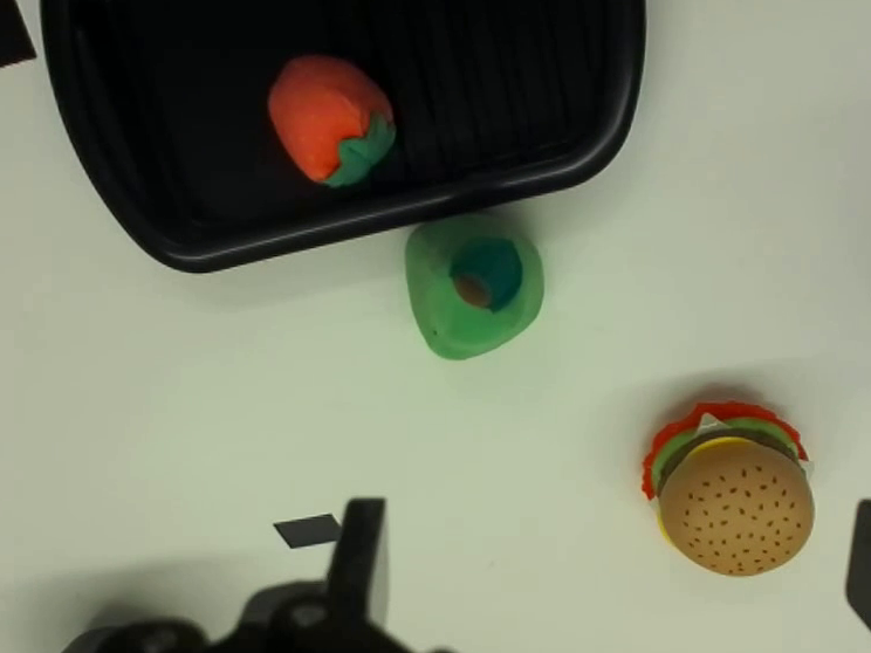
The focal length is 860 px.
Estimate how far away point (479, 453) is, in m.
0.46
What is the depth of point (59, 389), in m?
0.48
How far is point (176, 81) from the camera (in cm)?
39.9
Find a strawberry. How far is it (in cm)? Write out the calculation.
Position in the image: (322, 110)
Opposite edges: (280, 70), (375, 164)
Size in pixels = sqrt((375 - 280)^2 + (164 - 70)^2) = 134 px
Physical size ≈ 5.3 cm
Distance from the camera = focal length * physical size / size in pixels = 860 * 5.3 / 134 = 34.0 cm
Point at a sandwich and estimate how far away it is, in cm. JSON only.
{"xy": [735, 503], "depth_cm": 36.9}
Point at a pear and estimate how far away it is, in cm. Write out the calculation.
Position in the image: (451, 316)
Opposite edges: (410, 300), (542, 269)
Size in pixels = sqrt((542 - 410)^2 + (300 - 269)^2) = 136 px
Physical size ≈ 5.8 cm
Distance from the camera = focal length * physical size / size in pixels = 860 * 5.8 / 136 = 36.7 cm
